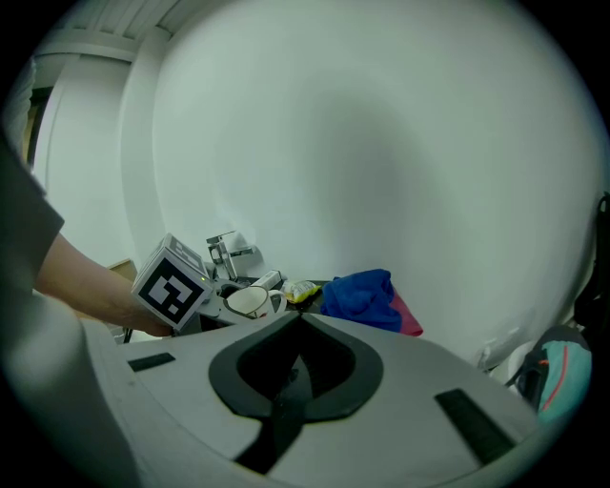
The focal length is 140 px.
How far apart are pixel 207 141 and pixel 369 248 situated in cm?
62.0

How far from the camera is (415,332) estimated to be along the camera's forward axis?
6.62 inches

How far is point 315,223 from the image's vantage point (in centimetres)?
36.4

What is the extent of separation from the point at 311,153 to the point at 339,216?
0.17 meters

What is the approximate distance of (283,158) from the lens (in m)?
0.34

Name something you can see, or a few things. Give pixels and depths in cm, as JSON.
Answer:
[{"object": "cup", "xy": [251, 301], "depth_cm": 21.4}]

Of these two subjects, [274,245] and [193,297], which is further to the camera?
[274,245]

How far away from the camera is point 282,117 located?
0.30 metres

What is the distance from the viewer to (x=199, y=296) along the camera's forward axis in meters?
0.12

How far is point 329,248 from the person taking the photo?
0.37m

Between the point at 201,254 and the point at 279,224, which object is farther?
the point at 201,254

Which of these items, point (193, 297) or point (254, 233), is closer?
point (193, 297)

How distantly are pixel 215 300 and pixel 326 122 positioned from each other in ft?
1.36

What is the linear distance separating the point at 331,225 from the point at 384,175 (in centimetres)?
17.1

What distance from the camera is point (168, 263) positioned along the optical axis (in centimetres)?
10.6

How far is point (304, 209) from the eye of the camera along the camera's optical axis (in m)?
0.36

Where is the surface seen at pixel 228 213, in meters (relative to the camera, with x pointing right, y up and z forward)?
(-0.243, 0.094, 0.444)

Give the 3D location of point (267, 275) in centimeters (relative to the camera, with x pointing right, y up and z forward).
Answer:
(-9.9, -9.7, 40.2)
